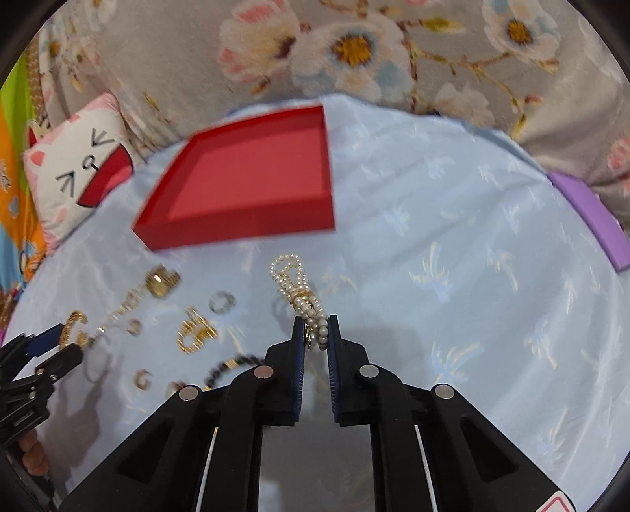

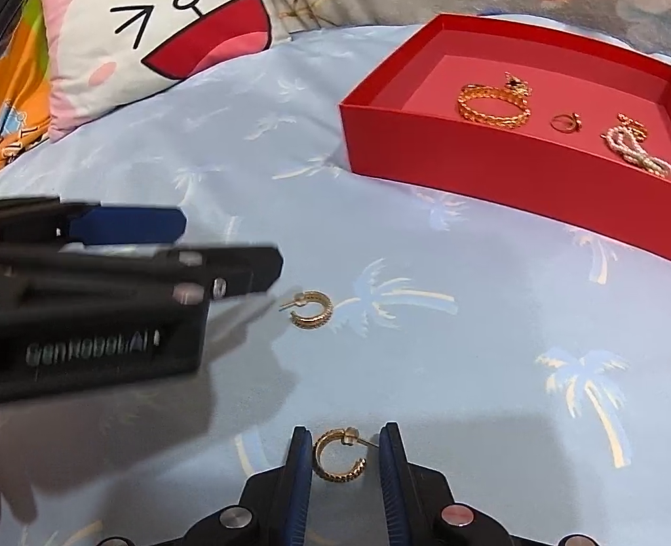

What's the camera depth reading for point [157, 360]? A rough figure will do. I'd estimate 80 mm.
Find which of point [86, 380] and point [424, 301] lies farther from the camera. Point [424, 301] is more distant.
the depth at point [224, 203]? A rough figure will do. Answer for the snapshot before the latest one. Point [224, 203] sits about 296 mm away.
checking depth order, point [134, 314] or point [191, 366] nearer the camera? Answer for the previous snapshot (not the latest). Going with point [191, 366].
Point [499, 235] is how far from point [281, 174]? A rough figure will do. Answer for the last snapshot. Best guess: 139 mm.
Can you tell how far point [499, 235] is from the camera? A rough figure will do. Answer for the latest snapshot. Depth: 192 mm.
